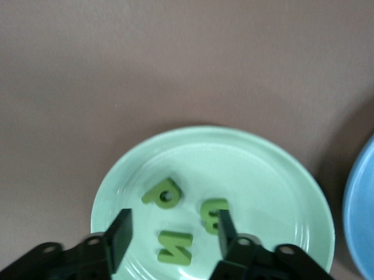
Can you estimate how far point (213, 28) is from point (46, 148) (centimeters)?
Approx. 18.5 cm
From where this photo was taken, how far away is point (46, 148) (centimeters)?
Approx. 21.4 cm
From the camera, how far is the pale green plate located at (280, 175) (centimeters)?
Approx. 18.1 cm
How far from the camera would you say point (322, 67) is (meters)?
Approx. 0.172 m
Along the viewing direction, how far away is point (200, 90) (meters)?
Approx. 0.186 m
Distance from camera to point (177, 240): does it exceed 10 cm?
Yes
